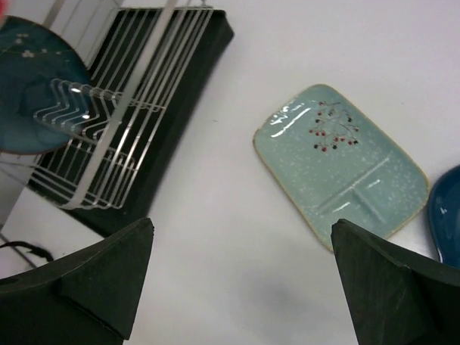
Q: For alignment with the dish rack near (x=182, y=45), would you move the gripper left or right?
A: I'd say left.
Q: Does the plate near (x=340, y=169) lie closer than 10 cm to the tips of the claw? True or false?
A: False
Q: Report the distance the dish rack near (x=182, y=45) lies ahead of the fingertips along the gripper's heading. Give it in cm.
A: Something like 39.2 cm.
